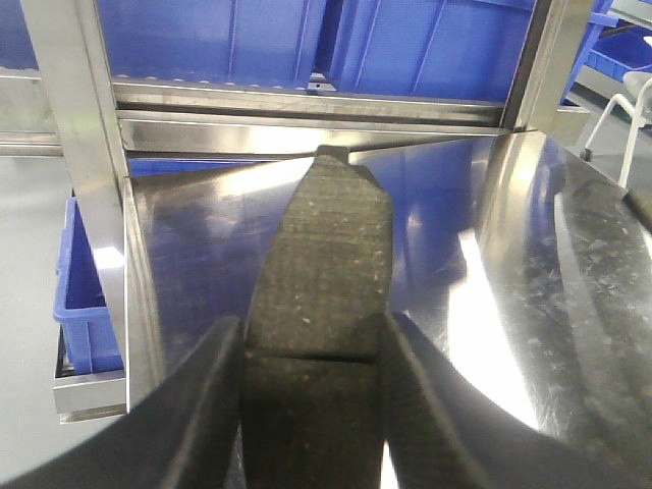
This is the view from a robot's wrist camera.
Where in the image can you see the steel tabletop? 509,275
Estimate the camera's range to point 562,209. ~0.608m.
